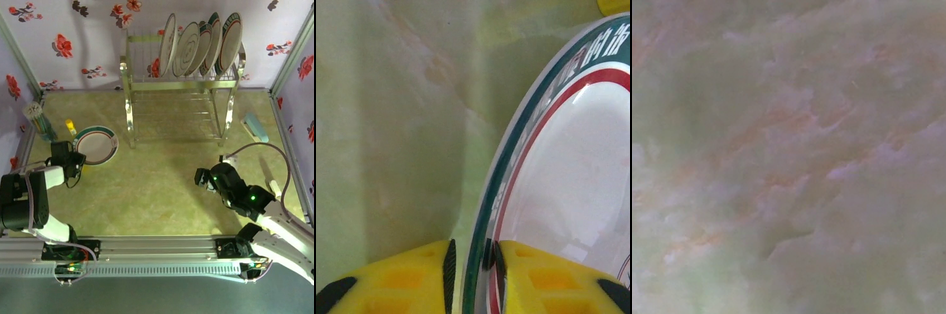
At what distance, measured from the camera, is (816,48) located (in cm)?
26.4

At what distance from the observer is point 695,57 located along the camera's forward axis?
0.29 meters

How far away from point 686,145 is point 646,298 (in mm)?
82

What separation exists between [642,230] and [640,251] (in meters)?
0.01

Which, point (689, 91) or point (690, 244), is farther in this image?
point (689, 91)

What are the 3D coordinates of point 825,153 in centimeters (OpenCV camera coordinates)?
(1.9, -0.2, 24.6)

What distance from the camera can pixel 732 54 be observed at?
0.931 ft

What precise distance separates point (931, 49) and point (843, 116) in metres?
0.06

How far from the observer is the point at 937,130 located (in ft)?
0.75

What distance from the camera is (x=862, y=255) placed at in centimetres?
22.6

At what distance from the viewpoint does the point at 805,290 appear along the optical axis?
0.23 m

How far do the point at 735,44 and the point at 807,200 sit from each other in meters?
0.10

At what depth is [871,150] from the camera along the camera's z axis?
23.8 cm

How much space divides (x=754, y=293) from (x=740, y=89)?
108mm

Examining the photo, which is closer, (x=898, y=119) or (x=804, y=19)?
(x=898, y=119)

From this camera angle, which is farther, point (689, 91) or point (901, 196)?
point (689, 91)

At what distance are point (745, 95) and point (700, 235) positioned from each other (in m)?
0.08

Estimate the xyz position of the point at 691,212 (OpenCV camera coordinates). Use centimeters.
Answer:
(-5.1, 2.9, 26.6)

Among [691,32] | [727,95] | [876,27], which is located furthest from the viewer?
[691,32]

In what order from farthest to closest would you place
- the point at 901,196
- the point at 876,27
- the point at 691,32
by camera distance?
the point at 691,32 > the point at 876,27 > the point at 901,196

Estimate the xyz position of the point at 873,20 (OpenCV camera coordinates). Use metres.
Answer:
(0.045, -0.073, 0.255)

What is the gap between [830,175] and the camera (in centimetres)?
24.2

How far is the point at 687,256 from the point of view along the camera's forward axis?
0.26 m
